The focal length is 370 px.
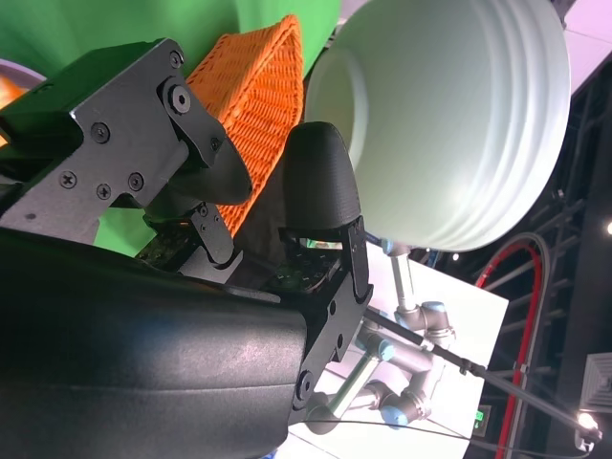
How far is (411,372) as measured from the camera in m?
1.664

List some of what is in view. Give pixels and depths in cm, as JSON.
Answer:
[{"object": "bowl", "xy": [459, 125], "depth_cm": 21.9}]

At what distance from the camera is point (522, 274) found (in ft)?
13.739

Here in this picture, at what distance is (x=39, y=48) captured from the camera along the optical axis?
0.273m

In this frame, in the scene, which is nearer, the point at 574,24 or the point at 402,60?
the point at 402,60

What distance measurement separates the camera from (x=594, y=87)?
421.5cm

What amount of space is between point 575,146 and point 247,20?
4887 millimetres

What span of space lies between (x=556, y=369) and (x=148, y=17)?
3.954 meters

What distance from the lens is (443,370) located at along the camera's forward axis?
1.700 meters

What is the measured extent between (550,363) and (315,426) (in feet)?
9.305

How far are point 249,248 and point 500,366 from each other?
3.629 metres

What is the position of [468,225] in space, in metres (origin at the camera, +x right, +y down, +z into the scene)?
(0.107, -0.002, 0.253)

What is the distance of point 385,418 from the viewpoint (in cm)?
156.3

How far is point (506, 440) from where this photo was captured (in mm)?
3139

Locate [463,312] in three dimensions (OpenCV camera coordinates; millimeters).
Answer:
(780, 429, 1899)

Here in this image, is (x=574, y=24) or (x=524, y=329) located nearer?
(x=574, y=24)

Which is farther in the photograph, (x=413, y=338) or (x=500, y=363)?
(x=500, y=363)

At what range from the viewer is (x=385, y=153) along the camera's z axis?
24.3 cm
